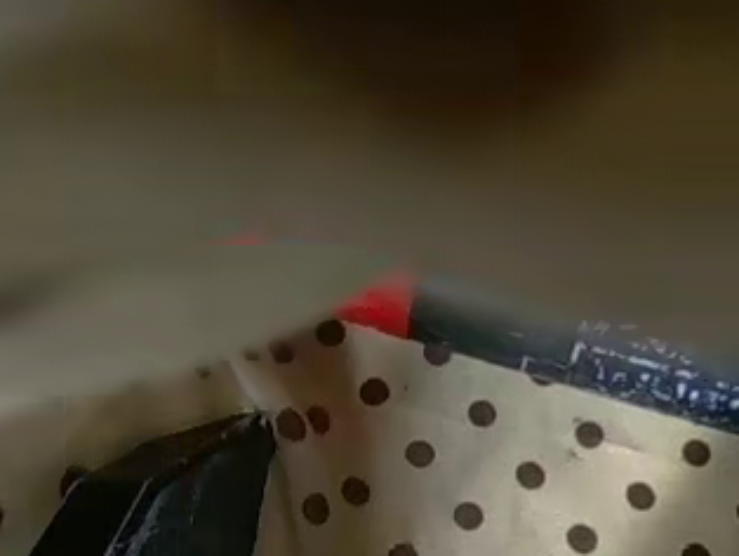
[request] depth from camera for the point at (220, 451)
Give it in centimeters. Number only.
[reply] 8.9
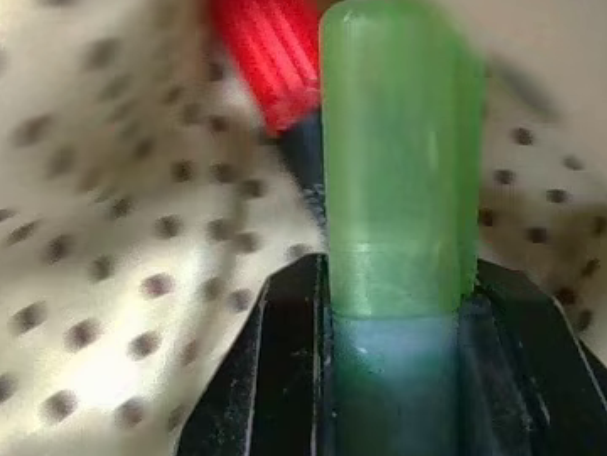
[request] depth from camera for the lime-green marker at pixel (402, 146)
Give it in centimeters. Number only.
[reply] 7.5
